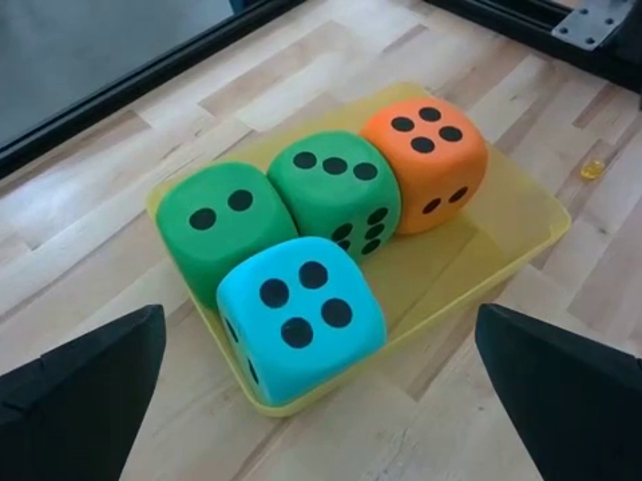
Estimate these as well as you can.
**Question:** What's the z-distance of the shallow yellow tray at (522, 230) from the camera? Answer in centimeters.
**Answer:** 38.5

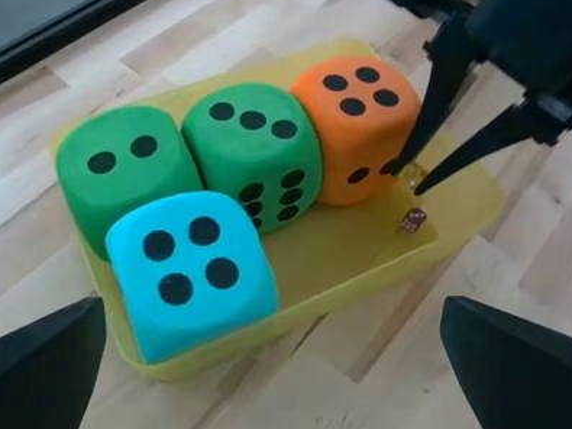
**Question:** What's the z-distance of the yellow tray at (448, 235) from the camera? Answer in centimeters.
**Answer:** 36.8

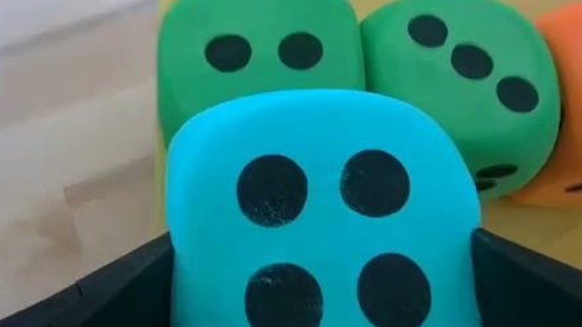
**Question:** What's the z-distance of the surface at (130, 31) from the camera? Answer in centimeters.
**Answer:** 25.3

